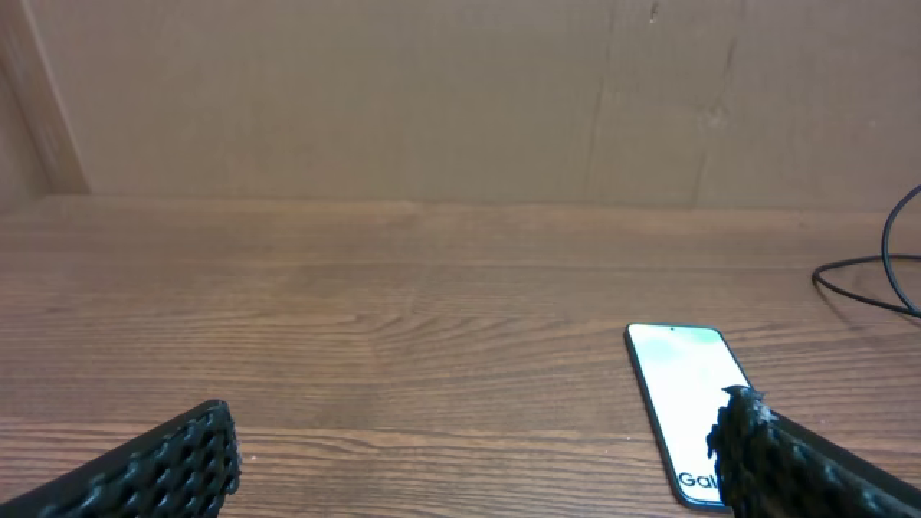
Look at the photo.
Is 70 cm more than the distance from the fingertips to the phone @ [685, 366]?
yes

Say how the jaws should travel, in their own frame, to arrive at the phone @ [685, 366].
right: 16.4 cm, down: 14.8 cm, forward: 20.2 cm

